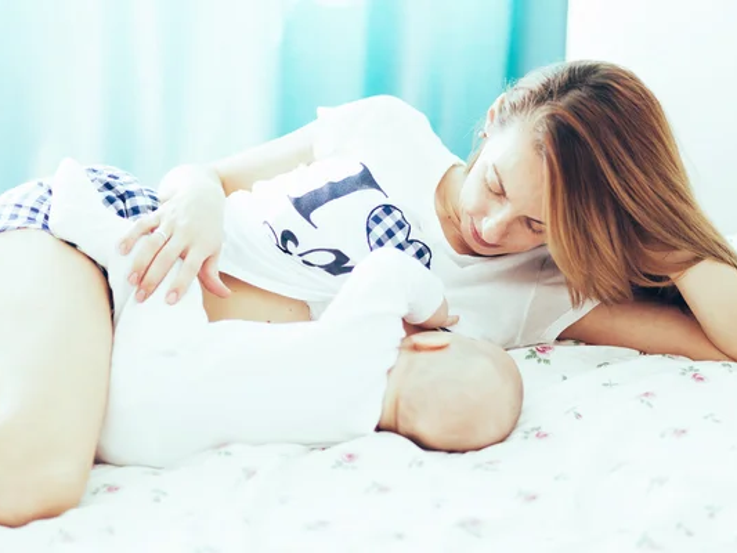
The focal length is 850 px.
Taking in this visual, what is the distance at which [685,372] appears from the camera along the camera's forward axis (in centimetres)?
119

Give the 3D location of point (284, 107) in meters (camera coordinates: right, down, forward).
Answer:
(-0.23, -0.45, 2.28)

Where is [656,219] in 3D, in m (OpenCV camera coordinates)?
(0.40, -0.08, 1.21)

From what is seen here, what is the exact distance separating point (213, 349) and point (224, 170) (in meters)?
0.53

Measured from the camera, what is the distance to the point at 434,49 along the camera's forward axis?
95.2 inches

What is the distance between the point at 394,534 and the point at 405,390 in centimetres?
25

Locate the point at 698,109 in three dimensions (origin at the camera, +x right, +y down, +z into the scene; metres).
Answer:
(0.82, -0.42, 2.14)

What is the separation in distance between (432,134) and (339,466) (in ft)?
2.38

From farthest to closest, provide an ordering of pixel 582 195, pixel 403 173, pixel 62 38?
1. pixel 62 38
2. pixel 403 173
3. pixel 582 195

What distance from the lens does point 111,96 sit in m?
2.08

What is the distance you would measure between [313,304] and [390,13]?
1.40 metres

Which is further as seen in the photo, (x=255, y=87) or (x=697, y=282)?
(x=255, y=87)

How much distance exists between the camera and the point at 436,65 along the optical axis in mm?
2434

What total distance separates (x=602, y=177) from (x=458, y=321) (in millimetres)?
286

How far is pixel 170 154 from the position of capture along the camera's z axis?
217 cm

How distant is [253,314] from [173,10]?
1.24 m

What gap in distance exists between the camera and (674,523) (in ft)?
2.54

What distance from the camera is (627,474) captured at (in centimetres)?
88

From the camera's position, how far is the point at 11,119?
1982mm

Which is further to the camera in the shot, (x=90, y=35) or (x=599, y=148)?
(x=90, y=35)

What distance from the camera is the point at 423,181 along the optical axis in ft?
4.55

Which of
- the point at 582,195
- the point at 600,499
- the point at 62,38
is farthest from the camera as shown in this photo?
the point at 62,38

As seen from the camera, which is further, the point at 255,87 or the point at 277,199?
the point at 255,87
